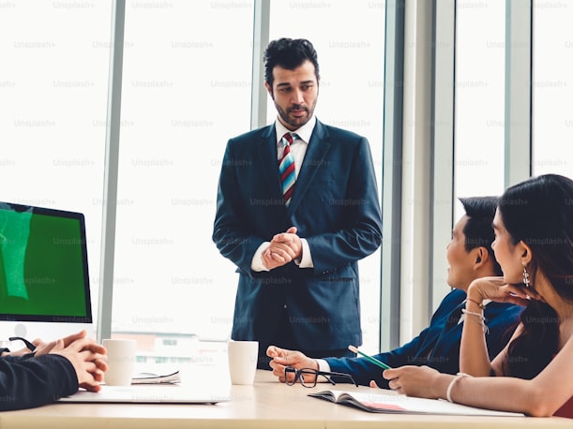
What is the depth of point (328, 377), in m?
1.999
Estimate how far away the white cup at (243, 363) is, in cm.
185.4
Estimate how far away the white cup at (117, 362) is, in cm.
166.7
